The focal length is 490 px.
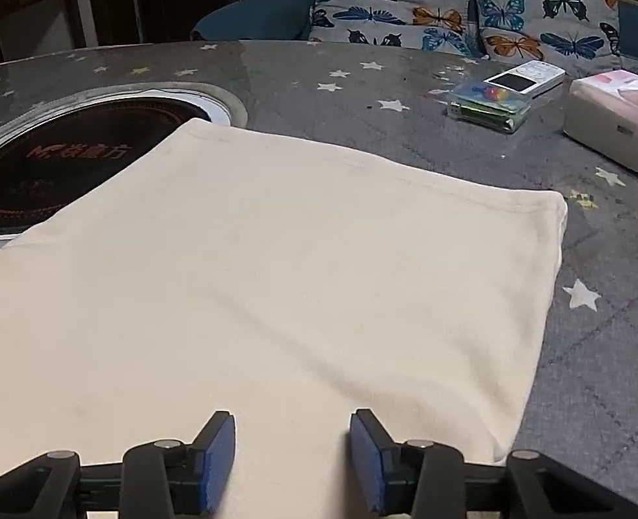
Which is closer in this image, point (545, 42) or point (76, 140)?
point (76, 140)

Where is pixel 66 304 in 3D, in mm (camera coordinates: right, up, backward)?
(-123, -20, -214)

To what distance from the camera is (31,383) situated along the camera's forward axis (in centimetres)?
17.9

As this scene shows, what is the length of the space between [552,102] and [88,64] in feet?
1.98

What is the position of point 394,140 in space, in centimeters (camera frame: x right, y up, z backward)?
(5.8, 9.1, -36.4)

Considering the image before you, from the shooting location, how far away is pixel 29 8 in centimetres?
218.5

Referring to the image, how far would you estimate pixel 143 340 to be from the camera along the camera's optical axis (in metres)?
0.20

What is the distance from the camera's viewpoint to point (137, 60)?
59.2cm

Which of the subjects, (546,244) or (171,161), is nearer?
(546,244)

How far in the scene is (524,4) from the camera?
5.272ft

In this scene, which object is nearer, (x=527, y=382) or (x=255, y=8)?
(x=527, y=382)

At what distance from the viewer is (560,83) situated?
502mm

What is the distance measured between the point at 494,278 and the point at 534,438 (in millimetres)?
83

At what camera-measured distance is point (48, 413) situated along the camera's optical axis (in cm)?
16.8

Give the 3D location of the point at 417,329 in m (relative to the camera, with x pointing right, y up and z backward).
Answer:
(0.042, -0.029, -0.204)

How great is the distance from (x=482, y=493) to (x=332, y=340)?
0.12 m

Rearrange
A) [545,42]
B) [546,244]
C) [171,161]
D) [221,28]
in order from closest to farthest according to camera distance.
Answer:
[546,244] → [171,161] → [221,28] → [545,42]

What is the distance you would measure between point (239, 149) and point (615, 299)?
0.859ft

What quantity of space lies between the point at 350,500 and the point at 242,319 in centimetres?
9.5

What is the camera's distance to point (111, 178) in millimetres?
314

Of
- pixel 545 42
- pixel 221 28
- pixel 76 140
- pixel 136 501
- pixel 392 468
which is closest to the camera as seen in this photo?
pixel 136 501

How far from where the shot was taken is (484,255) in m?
0.24

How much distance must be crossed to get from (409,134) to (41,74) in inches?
22.42
